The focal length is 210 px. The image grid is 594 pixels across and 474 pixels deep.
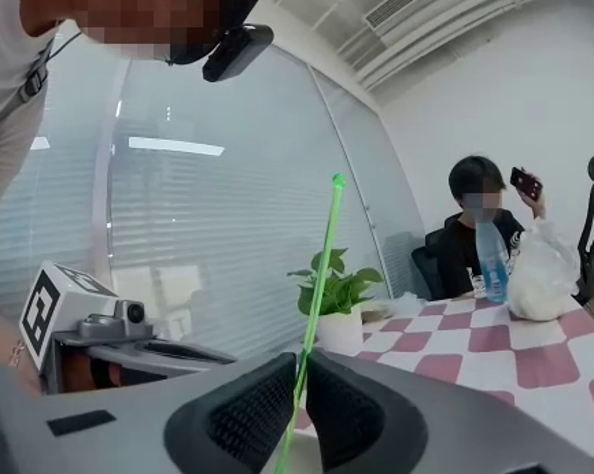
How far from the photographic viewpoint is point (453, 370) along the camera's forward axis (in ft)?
0.64

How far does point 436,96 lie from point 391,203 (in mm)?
1650

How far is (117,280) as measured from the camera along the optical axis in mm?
362

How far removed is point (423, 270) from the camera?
49.94 inches

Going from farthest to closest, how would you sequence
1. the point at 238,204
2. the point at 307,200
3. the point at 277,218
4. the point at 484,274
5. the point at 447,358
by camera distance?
the point at 307,200 > the point at 277,218 > the point at 238,204 > the point at 484,274 > the point at 447,358

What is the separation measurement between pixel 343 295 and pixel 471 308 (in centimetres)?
28.6

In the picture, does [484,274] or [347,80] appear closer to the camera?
[484,274]

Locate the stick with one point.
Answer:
(321,271)

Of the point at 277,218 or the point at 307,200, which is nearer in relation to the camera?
the point at 277,218

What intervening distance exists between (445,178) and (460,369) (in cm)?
226.6

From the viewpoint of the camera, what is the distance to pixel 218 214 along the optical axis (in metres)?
0.56

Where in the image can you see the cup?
(294, 467)

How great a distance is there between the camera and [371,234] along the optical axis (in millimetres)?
1047

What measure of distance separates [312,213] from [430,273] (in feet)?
3.24

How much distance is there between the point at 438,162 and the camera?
1887 mm

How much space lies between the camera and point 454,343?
0.837ft

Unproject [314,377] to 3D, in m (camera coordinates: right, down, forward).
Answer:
(0.007, 0.061, 0.079)

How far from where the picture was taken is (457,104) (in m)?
1.66

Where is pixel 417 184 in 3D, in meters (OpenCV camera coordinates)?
(1.292, -0.582, 2.019)
